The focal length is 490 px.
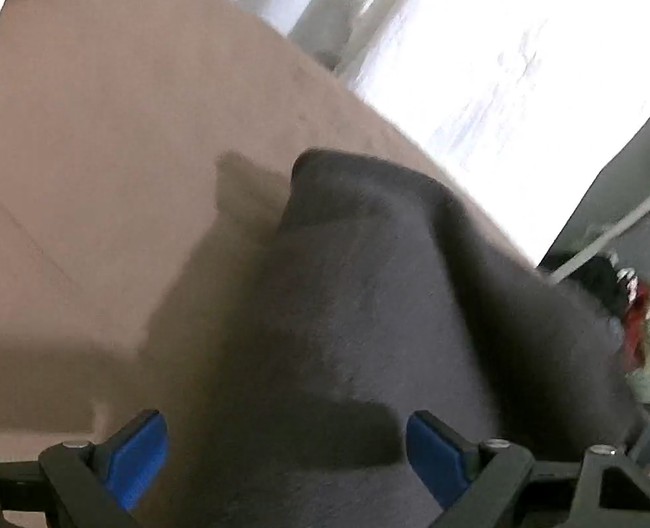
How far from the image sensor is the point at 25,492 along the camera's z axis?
7.6cm

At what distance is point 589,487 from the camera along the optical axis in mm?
75

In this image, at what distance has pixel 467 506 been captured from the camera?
0.074m

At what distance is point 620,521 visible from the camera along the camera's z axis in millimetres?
64

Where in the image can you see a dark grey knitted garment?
[381, 304]

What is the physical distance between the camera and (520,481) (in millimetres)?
82

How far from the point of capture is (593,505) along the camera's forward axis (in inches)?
2.72

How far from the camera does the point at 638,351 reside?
107.2cm
